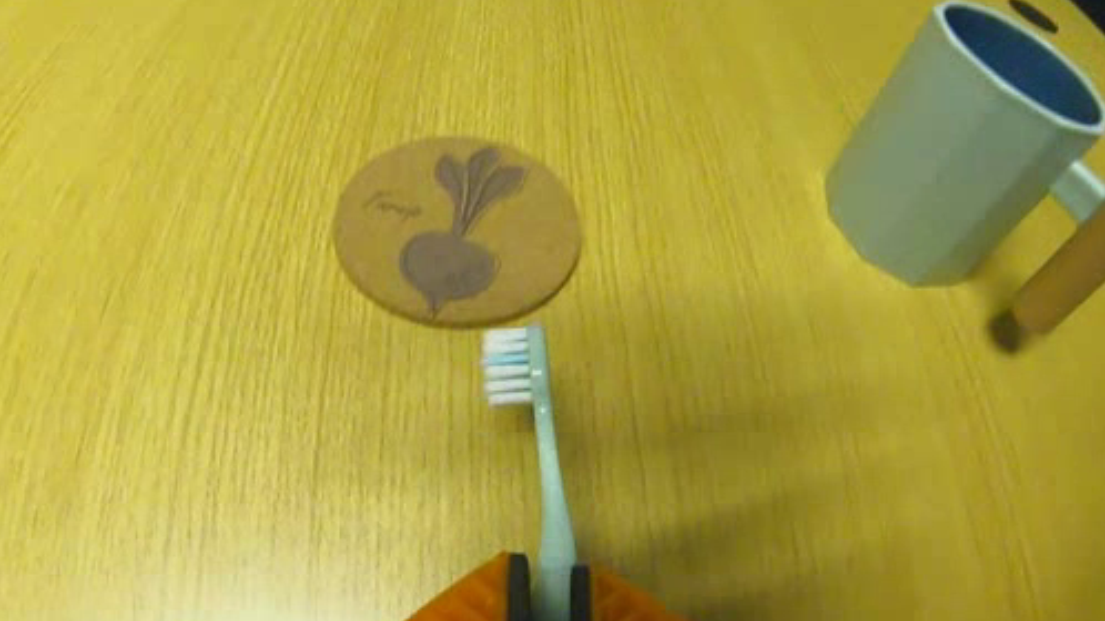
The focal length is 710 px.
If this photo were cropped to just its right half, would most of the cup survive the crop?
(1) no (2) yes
(2)
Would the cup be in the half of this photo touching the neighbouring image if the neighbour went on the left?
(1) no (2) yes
(1)
